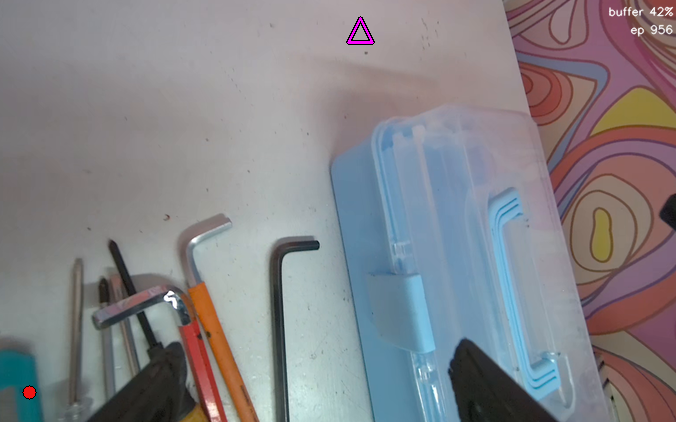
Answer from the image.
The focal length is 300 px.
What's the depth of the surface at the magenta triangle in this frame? 13.5 in
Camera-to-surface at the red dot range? 5.6 in
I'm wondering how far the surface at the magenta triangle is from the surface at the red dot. 15.5 in
